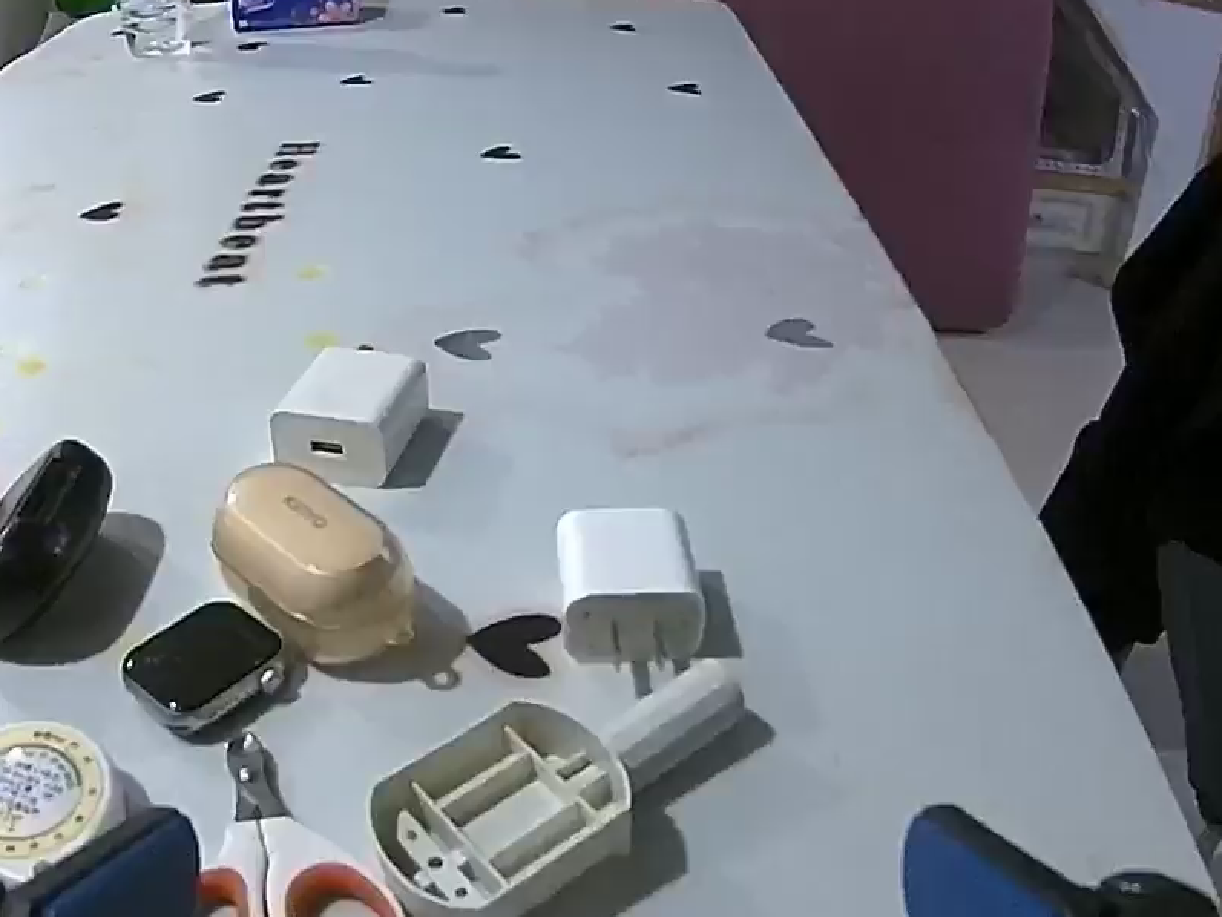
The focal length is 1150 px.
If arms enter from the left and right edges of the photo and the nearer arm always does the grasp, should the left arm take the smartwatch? yes
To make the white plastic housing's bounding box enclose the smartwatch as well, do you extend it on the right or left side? left
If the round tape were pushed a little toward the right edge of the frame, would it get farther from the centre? no
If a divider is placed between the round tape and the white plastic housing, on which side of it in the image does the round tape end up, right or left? left
